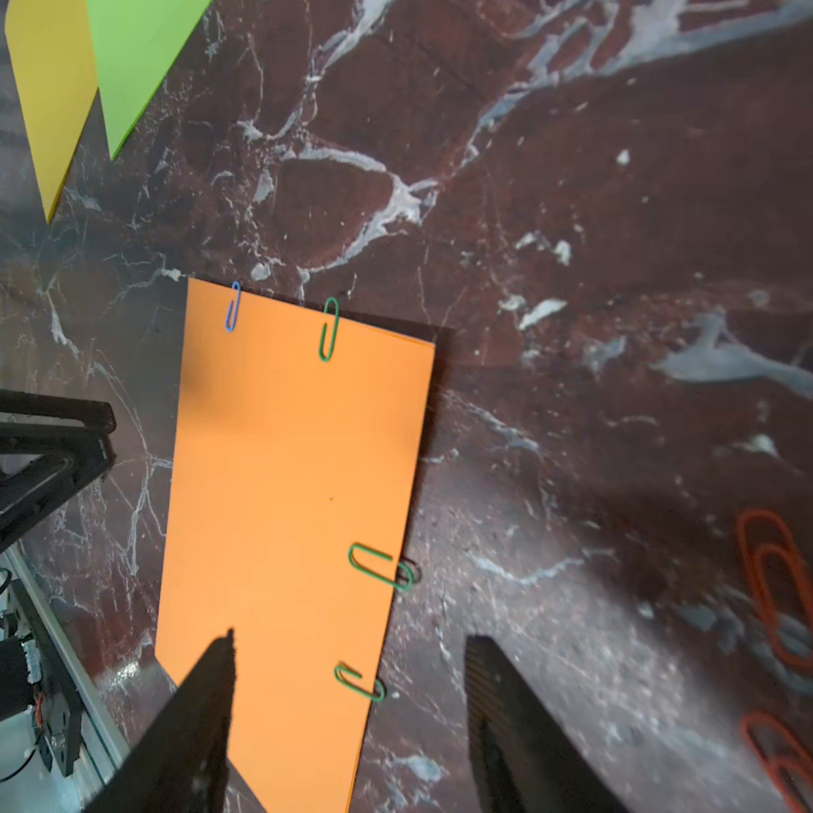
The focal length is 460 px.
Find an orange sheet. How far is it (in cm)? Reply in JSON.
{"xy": [298, 433], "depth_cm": 18.2}
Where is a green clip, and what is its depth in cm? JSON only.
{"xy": [329, 297], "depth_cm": 16.8}
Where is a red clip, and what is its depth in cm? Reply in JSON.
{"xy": [781, 549], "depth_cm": 8.8}
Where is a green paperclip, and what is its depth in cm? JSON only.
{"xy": [374, 696], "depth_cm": 16.2}
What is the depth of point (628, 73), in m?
0.102
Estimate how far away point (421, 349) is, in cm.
14.2
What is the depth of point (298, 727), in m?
0.192
